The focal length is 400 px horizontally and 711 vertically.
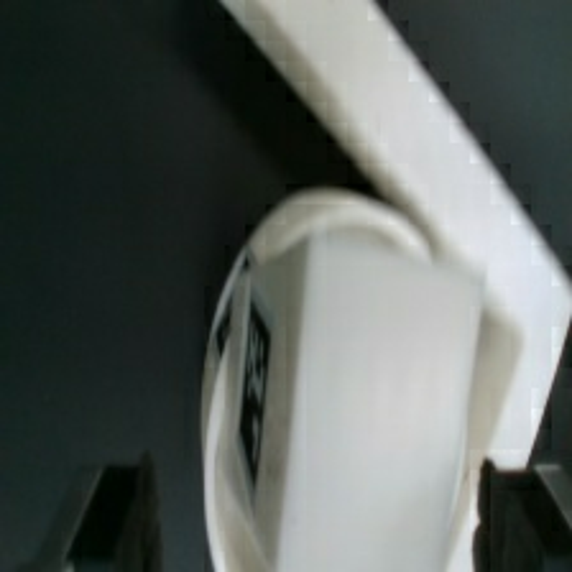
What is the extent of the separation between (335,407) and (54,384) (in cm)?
12.1

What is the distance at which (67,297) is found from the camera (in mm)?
143

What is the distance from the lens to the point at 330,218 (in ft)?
0.423

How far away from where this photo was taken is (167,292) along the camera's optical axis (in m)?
0.152

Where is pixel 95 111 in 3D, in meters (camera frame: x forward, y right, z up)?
(0.139, -0.067, 0.033)

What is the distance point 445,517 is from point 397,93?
0.083 meters

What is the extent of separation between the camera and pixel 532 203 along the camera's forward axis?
0.192m

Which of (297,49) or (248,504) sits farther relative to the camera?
(297,49)

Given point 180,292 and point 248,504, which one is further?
point 180,292

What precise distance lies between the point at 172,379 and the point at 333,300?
0.349ft

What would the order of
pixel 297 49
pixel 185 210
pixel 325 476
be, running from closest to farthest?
pixel 325 476 → pixel 297 49 → pixel 185 210

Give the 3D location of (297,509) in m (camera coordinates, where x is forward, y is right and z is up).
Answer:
(0.069, 0.001, -0.022)

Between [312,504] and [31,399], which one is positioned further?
[31,399]

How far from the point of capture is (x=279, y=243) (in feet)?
0.431

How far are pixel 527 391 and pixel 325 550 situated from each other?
133mm

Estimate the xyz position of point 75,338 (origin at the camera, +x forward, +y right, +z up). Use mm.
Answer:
(146, -77, -12)

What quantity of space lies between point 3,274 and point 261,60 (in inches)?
3.90

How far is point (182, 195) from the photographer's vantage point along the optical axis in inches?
5.90

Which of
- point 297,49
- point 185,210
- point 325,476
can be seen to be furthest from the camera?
point 185,210

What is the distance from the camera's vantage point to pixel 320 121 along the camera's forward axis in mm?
161

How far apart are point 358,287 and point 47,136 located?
120 millimetres

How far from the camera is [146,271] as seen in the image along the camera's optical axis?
0.150 m

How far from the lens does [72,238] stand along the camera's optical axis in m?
0.142
